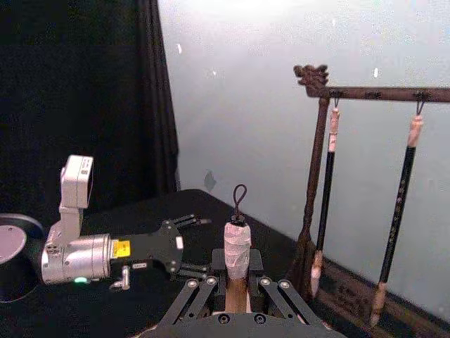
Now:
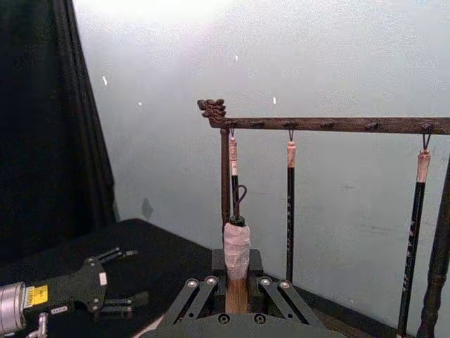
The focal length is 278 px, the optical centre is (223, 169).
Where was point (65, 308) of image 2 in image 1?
[145, 264]
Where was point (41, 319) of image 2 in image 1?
[124, 271]
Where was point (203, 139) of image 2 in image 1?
[281, 113]
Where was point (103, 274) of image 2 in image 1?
[180, 238]
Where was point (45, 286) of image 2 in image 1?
[127, 242]
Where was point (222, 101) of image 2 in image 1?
[325, 67]
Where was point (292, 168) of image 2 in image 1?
[413, 148]
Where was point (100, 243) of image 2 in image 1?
[165, 209]
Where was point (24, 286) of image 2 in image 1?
[110, 238]
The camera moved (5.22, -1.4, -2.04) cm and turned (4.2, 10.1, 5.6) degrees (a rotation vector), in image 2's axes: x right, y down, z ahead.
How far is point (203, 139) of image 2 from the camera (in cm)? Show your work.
In image 1: (281, 113)
Lens distortion: small
With the camera's turn undone = (281, 113) rotated by (-4.2, -10.1, -5.6) degrees = (226, 132)
Parallax in x = 226 − 203 = 23 px
Pixels from centre = 226 − 223 = 3 px
Depth = (focal length × move right − pixels from centre × move ahead) ÷ parallax = (278 × 5.22 − 3 × (-2.04)) ÷ 23 = (1451.16 − (-6.12)) ÷ 23 = 1457.28 ÷ 23 = 63.4 cm
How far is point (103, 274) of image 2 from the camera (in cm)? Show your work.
In image 1: (180, 238)
Lens distortion: small
With the camera's turn undone = (180, 238) rotated by (-4.2, -10.1, -5.6) degrees = (135, 270)
Parallax in x = 135 − 103 = 32 px
Pixels from centre = 135 − 223 = -88 px
Depth = (focal length × move right − pixels from centre × move ahead) ÷ parallax = (278 × 5.22 − (-88) × (-2.04)) ÷ 32 = (1451.16 − 179.52) ÷ 32 = 1271.64 ÷ 32 = 39.7 cm
